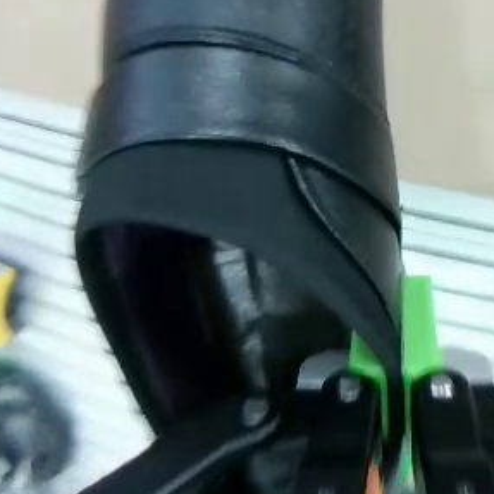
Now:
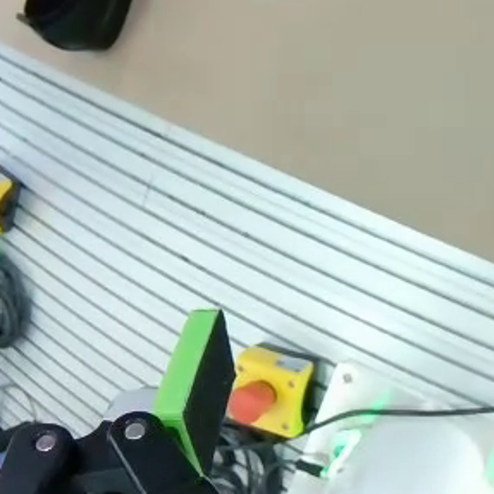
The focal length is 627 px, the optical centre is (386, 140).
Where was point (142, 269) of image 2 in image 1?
hidden
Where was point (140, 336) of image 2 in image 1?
hidden
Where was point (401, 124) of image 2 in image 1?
out of view
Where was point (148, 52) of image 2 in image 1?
hidden
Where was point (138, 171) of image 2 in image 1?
hidden
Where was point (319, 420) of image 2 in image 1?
out of view
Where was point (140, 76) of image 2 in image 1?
hidden
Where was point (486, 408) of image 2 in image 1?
out of view
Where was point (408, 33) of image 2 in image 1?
out of view
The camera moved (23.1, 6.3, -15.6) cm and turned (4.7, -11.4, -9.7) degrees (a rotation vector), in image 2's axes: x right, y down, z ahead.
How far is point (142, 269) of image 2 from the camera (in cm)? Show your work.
Match in image 1: hidden, so can't triangulate
Depth by eye ≈ 71.1 cm
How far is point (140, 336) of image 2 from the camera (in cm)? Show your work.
Match in image 1: hidden, so can't triangulate
Depth by eye ≈ 71.3 cm
